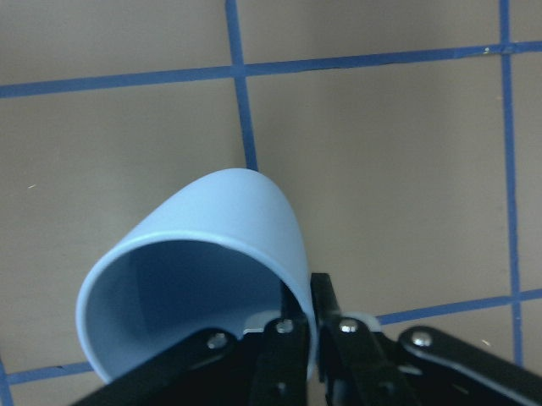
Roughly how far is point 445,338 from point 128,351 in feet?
0.367

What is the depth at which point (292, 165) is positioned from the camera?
348 mm

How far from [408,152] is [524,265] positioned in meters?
0.165

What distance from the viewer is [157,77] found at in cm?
32.6

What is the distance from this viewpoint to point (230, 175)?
0.221 meters

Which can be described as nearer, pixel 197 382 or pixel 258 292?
pixel 197 382

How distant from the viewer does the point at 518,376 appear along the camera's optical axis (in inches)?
3.56

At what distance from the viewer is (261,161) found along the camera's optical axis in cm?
34.4

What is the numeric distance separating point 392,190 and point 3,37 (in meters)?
0.345

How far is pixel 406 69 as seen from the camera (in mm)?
350

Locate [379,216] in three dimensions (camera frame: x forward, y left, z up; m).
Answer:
(0.363, -0.093, -0.013)

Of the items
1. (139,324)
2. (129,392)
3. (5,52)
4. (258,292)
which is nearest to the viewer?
(129,392)

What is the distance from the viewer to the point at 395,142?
35.6cm

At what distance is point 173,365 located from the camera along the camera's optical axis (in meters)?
0.096

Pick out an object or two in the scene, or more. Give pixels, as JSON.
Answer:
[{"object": "cup", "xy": [212, 245]}]

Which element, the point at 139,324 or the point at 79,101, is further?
the point at 79,101

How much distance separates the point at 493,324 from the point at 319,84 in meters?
0.288

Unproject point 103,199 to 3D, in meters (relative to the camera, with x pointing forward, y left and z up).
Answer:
(0.332, 0.146, 0.002)
